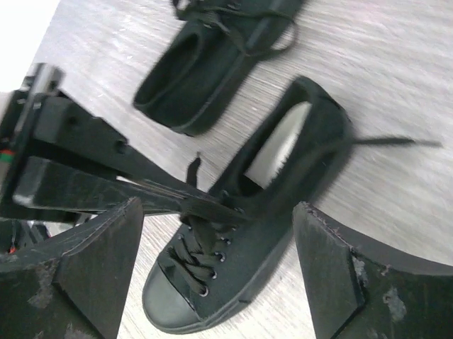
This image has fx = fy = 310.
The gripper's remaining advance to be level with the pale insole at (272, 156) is 0.070 meters.
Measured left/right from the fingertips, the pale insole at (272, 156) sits 0.039 meters right.
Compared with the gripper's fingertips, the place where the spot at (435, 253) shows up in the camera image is lower.
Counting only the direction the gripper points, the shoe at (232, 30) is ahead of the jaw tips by 0.191 meters.
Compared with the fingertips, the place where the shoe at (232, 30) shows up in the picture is higher.
